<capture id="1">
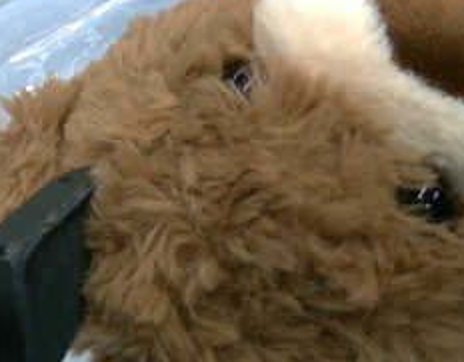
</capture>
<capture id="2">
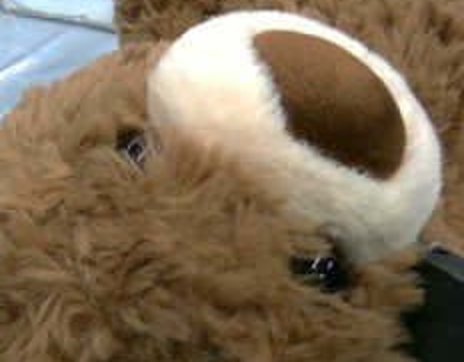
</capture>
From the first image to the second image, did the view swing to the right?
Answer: Yes.
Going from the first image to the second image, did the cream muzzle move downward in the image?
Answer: Yes.
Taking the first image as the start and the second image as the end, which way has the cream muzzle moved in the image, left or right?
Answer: Left.
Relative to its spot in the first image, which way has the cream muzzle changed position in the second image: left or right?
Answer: Left.
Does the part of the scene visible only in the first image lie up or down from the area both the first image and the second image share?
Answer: Down.
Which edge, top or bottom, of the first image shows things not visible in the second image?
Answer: Bottom.
